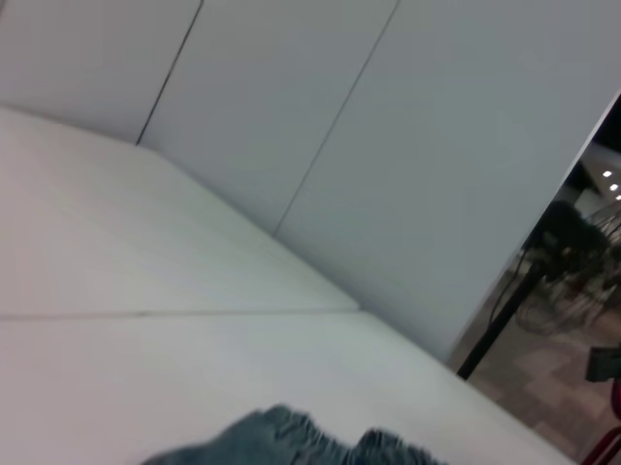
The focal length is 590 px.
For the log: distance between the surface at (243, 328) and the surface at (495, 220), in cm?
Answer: 45.8
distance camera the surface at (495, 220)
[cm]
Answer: 89.9
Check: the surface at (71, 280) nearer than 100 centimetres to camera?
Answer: Yep.
